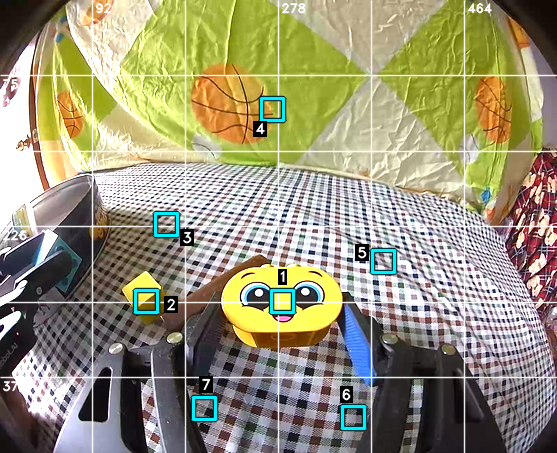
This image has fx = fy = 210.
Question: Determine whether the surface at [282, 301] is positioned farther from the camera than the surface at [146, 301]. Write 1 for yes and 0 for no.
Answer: 0

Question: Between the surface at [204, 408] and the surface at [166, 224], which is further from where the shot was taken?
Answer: surface at [166, 224]

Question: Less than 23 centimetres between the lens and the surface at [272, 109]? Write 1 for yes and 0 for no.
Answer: 0

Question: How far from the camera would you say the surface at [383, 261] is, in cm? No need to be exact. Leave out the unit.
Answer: 22

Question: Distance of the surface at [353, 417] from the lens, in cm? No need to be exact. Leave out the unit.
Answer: 10

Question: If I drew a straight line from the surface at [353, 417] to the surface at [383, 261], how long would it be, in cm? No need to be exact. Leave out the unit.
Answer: 16

